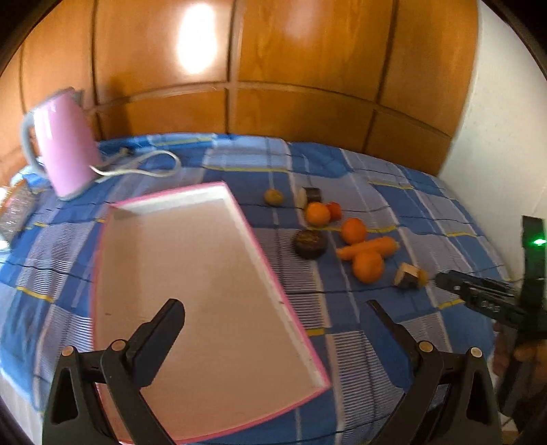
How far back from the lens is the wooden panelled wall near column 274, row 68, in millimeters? roughly 367 mm
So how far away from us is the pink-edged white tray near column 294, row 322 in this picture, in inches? roughly 6.7 in
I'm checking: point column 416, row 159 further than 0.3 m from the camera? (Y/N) Y
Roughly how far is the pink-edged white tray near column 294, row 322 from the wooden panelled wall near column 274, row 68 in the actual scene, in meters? roughly 0.501 m
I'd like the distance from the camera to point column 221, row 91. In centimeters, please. roughly 39.8 cm
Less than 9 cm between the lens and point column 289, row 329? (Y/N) N
